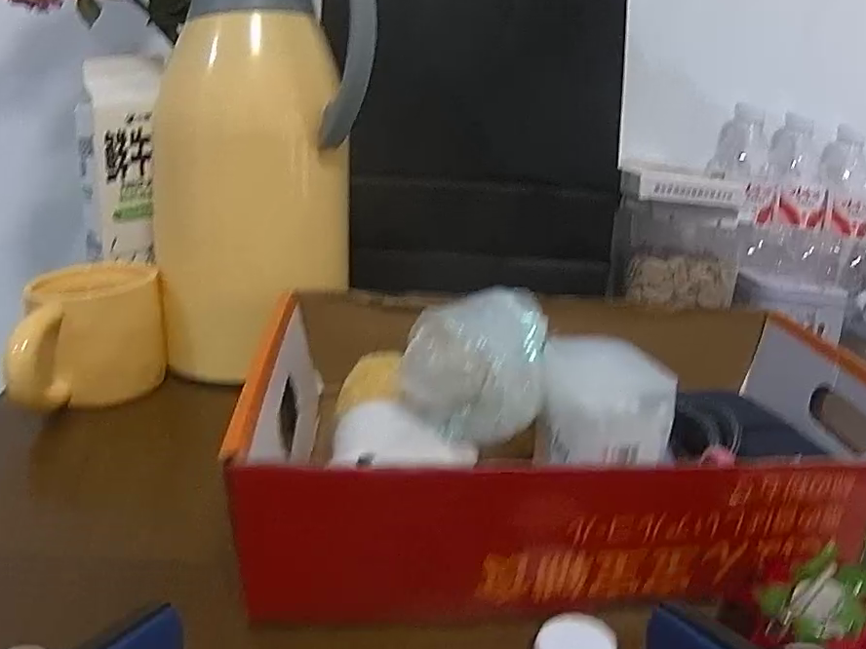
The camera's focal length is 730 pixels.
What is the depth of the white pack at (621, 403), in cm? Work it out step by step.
True span ≈ 5.4 cm
Edge pixels: (544, 398), (675, 407)
Span in the image = √((675 - 544)² + (407 - 398)²) = 131 px
Distance from the camera = focal length · true span / span in the image = 730 · 5.4 / 131 = 30.1 cm
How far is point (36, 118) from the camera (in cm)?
64.7
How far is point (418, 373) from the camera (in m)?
0.307
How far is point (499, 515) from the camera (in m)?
0.249
